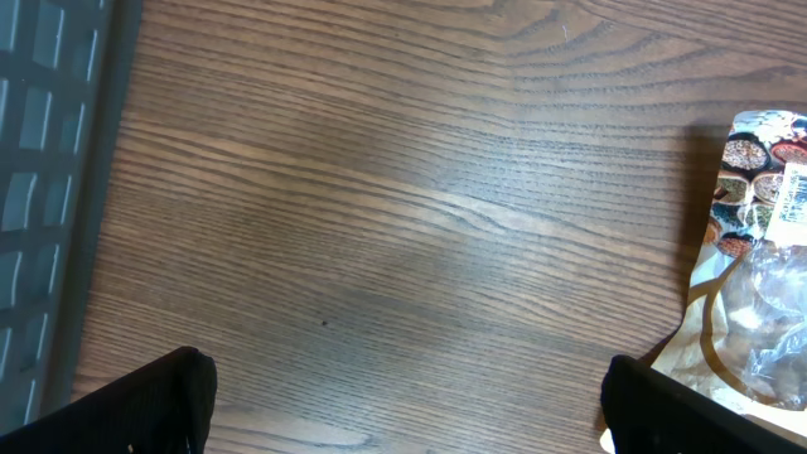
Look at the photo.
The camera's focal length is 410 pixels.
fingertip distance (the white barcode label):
8.8 in
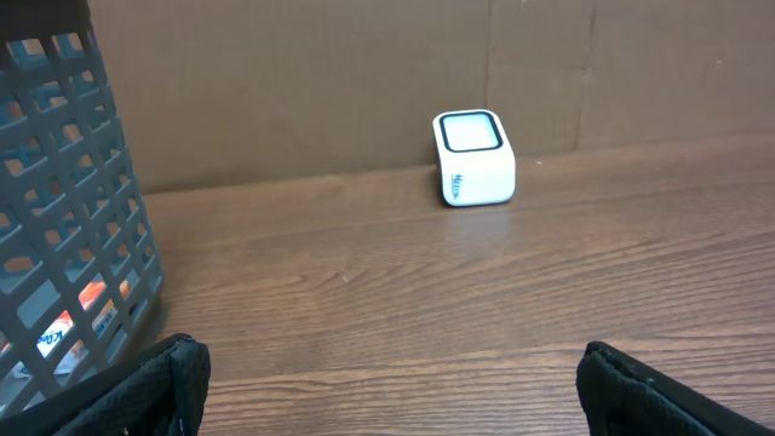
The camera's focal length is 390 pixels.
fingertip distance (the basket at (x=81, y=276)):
9.4 in
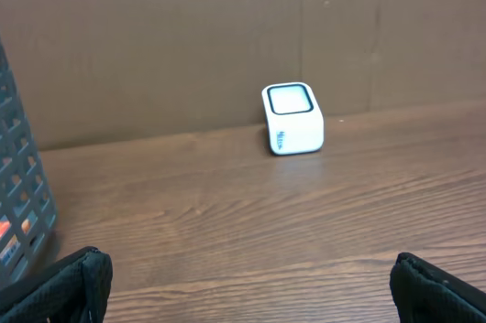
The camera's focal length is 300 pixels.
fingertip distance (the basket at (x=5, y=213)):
10.4 in
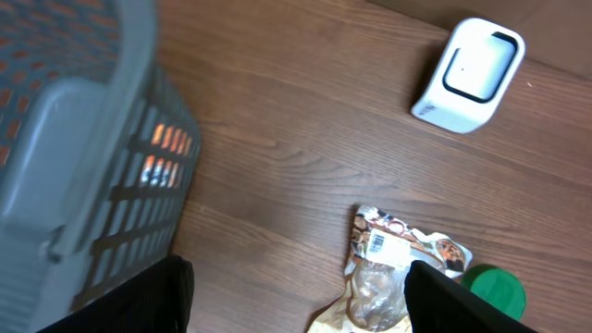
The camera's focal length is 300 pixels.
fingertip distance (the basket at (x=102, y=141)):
4.8 in
